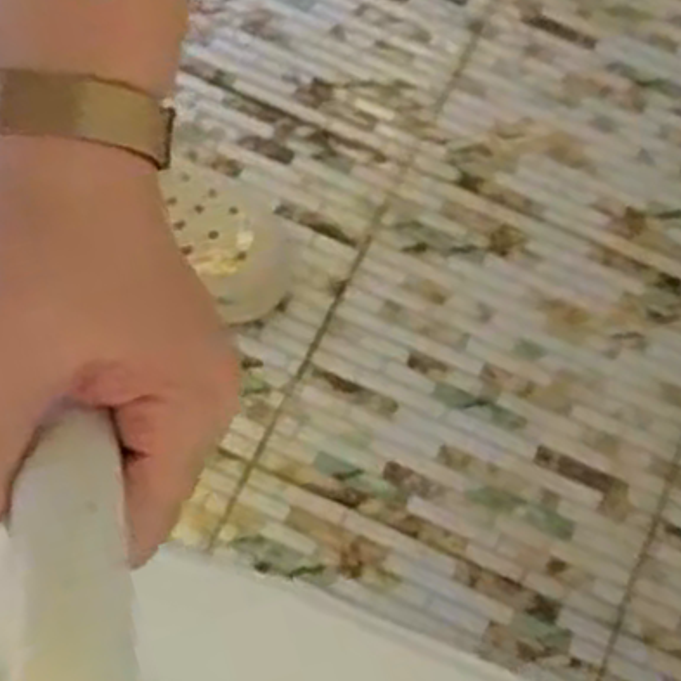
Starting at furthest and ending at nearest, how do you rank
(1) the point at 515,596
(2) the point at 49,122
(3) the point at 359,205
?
(3) the point at 359,205, (1) the point at 515,596, (2) the point at 49,122

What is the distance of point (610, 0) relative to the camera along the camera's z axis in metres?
1.21

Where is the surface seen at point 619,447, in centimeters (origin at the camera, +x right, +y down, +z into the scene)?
(22.2, 8.5, 102.4)

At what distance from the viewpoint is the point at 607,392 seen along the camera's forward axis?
1.04 metres

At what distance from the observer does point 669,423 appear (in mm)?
1025

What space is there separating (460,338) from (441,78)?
25.7 centimetres

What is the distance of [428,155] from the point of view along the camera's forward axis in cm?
112.9

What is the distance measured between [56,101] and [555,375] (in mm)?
773

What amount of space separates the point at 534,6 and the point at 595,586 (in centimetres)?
54.6

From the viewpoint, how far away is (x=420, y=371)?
1.05m

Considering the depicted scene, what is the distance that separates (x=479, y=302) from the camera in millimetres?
1071

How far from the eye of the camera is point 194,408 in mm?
316

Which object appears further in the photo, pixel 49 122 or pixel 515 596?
pixel 515 596

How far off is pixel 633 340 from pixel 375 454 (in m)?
0.24

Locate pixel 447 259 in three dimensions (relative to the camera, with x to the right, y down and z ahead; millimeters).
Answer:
(91, -69, 1090)

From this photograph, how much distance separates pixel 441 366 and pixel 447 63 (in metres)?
0.30

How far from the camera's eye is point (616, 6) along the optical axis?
1.20 m

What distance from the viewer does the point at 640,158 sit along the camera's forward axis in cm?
114.8

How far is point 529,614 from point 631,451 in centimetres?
15.8

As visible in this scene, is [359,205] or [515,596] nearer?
[515,596]

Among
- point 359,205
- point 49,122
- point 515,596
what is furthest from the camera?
point 359,205

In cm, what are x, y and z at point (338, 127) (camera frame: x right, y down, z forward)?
(-0.1, -19.0, 114.3)

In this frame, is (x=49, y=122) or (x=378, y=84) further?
(x=378, y=84)
